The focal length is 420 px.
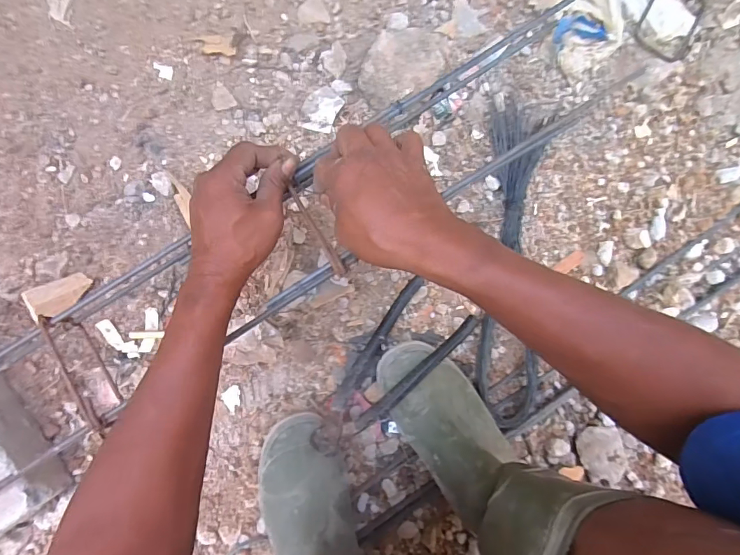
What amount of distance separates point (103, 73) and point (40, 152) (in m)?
0.130

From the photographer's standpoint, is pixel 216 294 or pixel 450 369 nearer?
pixel 216 294

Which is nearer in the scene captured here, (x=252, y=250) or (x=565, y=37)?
(x=252, y=250)

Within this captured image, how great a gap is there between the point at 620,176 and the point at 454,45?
287 mm

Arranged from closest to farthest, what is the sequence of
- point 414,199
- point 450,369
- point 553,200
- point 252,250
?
point 414,199, point 252,250, point 450,369, point 553,200

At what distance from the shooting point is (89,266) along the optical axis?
529 millimetres

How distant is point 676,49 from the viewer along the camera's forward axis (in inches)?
23.69

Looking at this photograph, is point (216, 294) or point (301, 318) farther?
point (301, 318)

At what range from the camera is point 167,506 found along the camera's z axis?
0.890 feet

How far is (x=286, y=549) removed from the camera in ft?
1.530

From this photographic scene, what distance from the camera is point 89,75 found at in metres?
0.543

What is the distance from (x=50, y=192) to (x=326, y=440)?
463mm

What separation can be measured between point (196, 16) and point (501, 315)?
56.2 centimetres

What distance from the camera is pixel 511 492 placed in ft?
1.094

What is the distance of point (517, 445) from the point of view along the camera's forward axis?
0.558m

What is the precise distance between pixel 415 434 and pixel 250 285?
275 mm

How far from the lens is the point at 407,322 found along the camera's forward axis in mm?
559

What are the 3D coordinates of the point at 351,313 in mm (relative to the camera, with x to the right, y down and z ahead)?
(-25, 47, 550)

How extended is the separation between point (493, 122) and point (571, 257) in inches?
8.21

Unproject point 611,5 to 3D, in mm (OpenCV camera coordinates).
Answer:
(312, -352, 566)

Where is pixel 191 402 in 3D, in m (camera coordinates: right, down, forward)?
(-0.130, 0.091, 0.304)

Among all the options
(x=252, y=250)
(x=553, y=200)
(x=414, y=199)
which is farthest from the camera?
(x=553, y=200)

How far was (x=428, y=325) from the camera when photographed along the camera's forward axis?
560 mm
